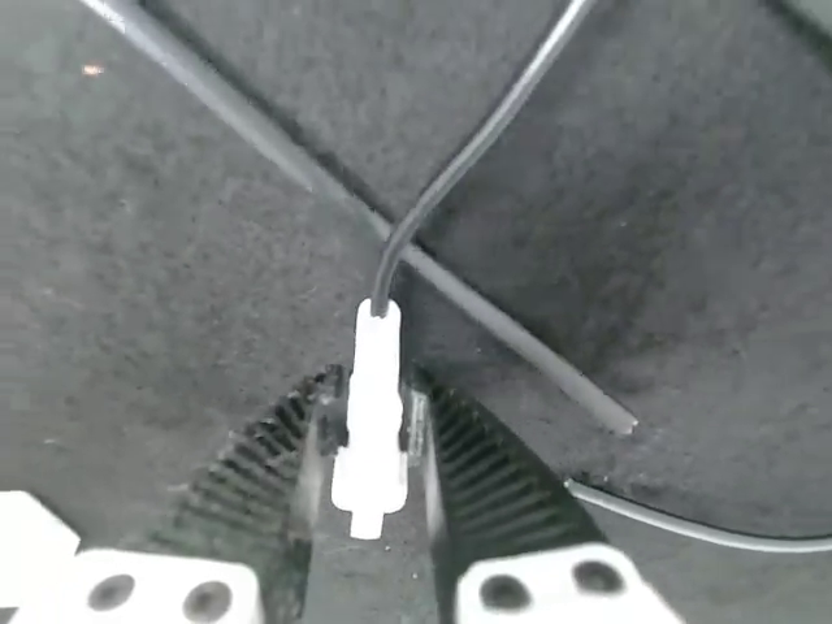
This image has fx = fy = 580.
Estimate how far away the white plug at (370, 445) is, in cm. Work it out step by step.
Actual size ≈ 4.8 cm
Edges: (368, 539), (375, 317)
Size in pixels = √((375 − 368)² + (539 − 317)²) = 222 px
Depth = focal length × actual size ÷ size in pixels = 580 × 4.8 ÷ 222 = 12.5 cm
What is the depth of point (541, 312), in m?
0.125
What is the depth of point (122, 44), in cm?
9.5
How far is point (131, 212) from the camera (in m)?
0.115
